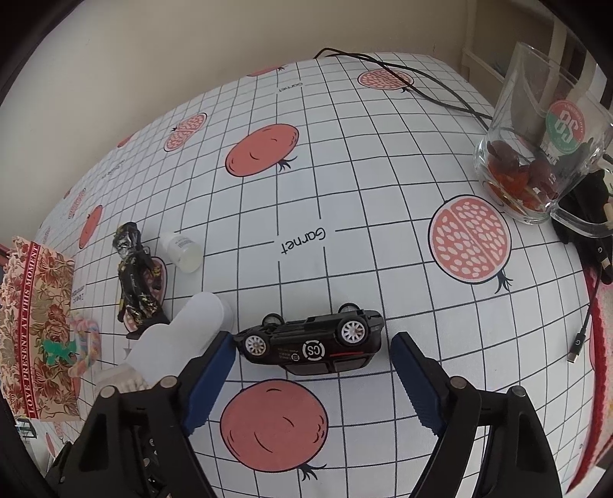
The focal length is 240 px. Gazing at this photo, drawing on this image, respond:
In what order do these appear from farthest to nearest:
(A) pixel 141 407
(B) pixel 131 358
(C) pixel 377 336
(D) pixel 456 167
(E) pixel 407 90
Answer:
(E) pixel 407 90, (D) pixel 456 167, (B) pixel 131 358, (C) pixel 377 336, (A) pixel 141 407

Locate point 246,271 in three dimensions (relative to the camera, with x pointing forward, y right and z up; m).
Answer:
(0.152, -0.043, 0.000)

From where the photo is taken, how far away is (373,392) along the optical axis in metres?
0.11

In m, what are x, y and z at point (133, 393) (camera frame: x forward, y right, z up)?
(0.062, -0.068, -0.047)

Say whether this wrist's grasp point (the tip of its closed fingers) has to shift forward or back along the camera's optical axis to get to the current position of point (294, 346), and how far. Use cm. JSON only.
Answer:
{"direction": "back", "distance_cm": 3.0}

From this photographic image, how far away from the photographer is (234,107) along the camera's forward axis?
22.7cm

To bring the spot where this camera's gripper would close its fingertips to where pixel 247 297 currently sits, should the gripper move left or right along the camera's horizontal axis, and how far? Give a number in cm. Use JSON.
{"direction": "left", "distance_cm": 4.1}

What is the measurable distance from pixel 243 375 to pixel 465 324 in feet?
0.45

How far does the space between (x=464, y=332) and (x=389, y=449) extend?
8.0cm

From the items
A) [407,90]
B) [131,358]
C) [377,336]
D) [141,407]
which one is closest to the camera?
[141,407]

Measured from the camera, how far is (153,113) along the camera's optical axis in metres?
0.32

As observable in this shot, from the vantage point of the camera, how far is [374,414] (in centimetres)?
11.0

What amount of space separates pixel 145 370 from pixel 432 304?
18.3cm

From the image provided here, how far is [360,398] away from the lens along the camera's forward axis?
0.11 m

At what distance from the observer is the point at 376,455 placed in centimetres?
10.1

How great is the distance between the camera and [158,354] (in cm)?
11.9

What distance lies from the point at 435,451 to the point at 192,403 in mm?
78

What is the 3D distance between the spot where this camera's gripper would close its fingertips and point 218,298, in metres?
0.06

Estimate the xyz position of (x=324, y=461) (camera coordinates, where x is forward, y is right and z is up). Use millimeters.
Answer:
(105, 8, -111)

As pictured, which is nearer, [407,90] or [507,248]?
[507,248]

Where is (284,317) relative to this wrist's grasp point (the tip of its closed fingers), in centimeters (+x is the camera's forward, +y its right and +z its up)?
(0.8, -1.6, 0.9)

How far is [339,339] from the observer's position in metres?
0.10

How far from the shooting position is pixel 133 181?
228mm

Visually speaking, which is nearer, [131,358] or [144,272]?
[131,358]

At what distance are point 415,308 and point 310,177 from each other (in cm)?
11.6

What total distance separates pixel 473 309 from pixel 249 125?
255 millimetres

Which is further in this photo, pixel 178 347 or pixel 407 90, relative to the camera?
pixel 407 90
